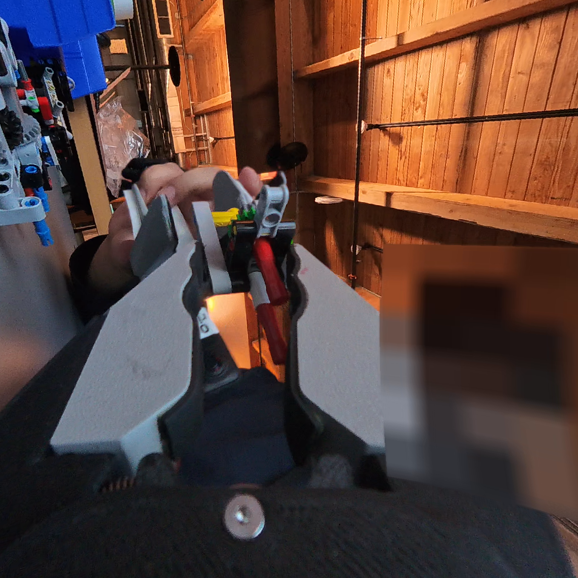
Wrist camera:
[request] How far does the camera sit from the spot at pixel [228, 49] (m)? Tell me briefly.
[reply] Estimated at 3.92 m.
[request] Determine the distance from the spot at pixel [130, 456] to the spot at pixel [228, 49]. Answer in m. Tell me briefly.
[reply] Just about 4.88 m.
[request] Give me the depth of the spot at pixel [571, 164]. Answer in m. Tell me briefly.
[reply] 2.40 m, roughly.
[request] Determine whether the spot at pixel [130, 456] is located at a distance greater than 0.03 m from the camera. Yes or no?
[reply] Yes
